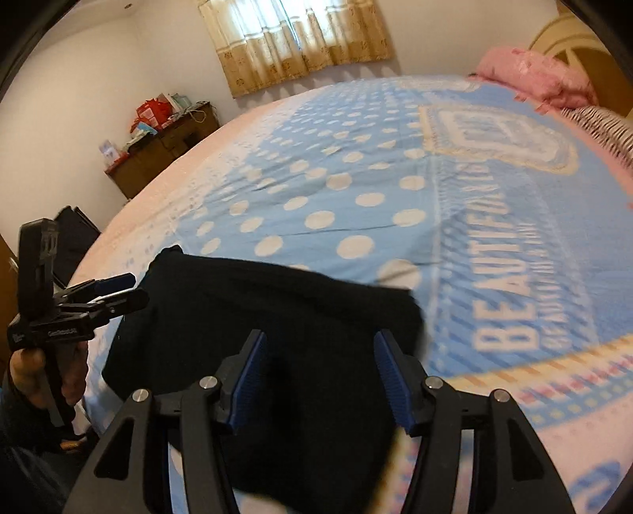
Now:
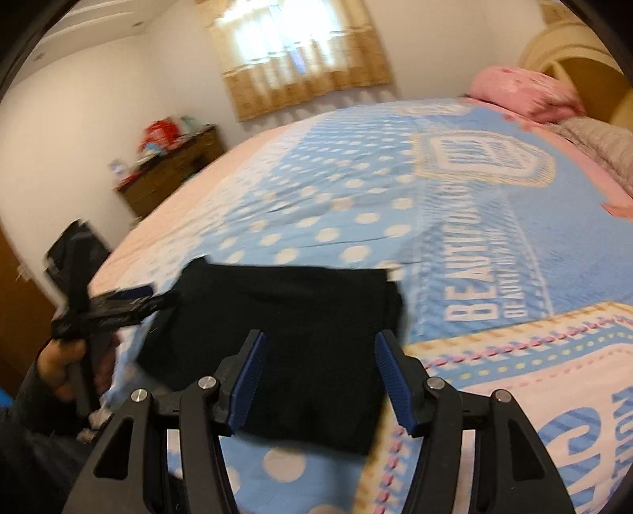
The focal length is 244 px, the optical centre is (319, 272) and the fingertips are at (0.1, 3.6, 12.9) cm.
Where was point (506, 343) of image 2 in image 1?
[544, 384]
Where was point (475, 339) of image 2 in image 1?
[509, 377]
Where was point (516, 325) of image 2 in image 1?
[557, 359]
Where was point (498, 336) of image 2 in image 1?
[535, 374]
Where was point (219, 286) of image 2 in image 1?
[195, 282]
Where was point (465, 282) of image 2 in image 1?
[497, 295]
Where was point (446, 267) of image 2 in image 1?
[473, 273]
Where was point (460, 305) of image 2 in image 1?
[492, 329]
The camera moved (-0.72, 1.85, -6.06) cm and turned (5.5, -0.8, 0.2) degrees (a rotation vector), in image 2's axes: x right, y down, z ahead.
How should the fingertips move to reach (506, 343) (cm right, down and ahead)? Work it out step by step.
In image 1: (544, 384)
Lens distortion: too large to triangulate
Depth ≈ 13.2 cm
Right of the camera ≈ 13.5 cm
Down from the camera ≈ 5.2 cm
Offset = (right, down, depth) - fingertips = (13.5, 5.2, 13.2) - (0.1, 3.6, 12.9) = (13.4, 1.6, 0.3) cm
Between the fingers? no
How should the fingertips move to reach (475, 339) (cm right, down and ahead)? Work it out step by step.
In image 1: (509, 377)
Lens distortion: too large to triangulate
Depth ≈ 14.8 cm
Right of the camera ≈ 11.6 cm
Down from the camera ≈ 4.9 cm
Offset = (right, down, depth) - fingertips = (11.6, 4.9, 14.8) - (0.1, 3.6, 12.9) = (11.5, 1.3, 1.9) cm
Between the fingers? no
